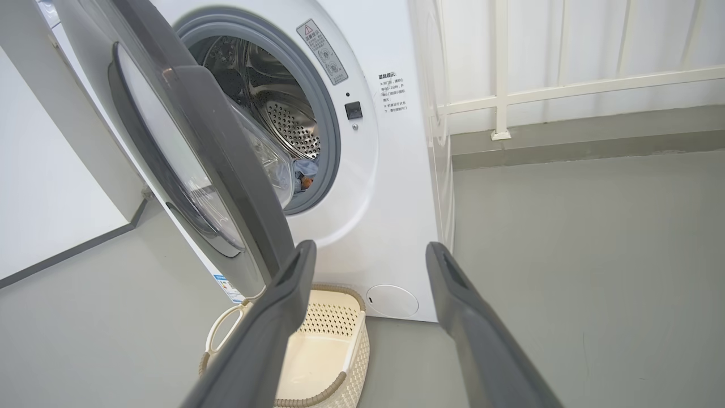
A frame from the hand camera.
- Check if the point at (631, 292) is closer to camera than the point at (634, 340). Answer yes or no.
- no
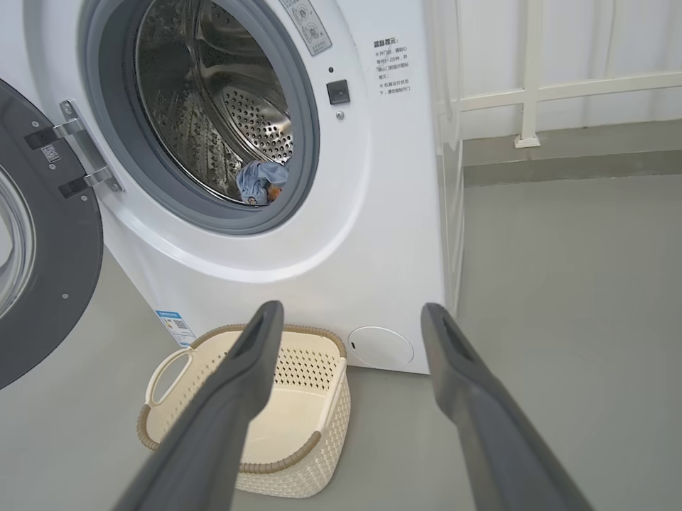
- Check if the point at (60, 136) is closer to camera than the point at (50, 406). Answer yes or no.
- yes
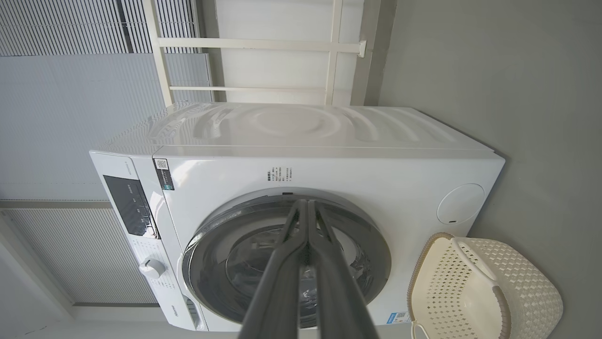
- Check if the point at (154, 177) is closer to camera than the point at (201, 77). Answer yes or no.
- yes
